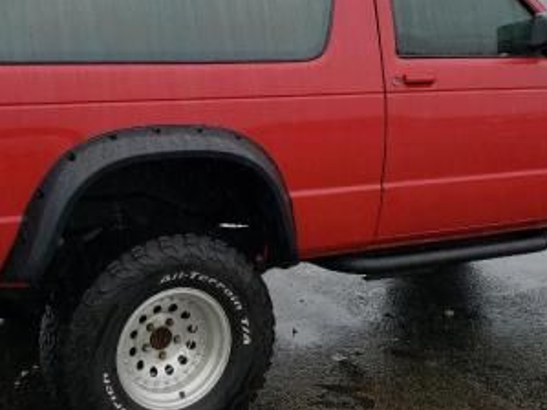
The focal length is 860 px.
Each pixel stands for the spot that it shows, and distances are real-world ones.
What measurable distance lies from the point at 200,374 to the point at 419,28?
5.56 feet

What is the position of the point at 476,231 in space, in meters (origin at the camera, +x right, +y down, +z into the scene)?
(0.93, 0.12, 4.01)

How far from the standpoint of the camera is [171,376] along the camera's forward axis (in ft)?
10.9

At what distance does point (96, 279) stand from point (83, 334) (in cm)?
20

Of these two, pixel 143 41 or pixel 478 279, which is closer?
pixel 143 41

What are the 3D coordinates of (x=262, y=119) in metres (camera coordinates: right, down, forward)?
(-0.04, -0.32, 3.18)

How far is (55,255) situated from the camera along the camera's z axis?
10.6 feet

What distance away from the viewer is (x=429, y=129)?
11.8ft

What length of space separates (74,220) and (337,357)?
1593mm

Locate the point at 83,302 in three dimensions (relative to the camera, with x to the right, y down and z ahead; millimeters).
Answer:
(-667, 342, 3007)

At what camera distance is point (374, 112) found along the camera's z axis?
343 cm

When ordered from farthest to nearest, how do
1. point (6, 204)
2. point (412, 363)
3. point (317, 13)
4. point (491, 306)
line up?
point (491, 306) → point (412, 363) → point (317, 13) → point (6, 204)

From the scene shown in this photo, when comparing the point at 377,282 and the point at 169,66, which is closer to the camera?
the point at 169,66

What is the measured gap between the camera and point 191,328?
3336 mm

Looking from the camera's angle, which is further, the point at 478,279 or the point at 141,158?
the point at 478,279

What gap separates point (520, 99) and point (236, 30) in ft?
4.57

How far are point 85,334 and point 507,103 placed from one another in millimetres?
2073

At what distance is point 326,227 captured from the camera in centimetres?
346

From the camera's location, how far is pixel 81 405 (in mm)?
3021

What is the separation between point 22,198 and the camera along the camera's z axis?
2.85m

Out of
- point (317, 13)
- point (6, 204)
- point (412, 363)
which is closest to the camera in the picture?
point (6, 204)

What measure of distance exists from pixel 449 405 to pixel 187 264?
1.35m

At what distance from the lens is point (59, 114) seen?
2.84 meters
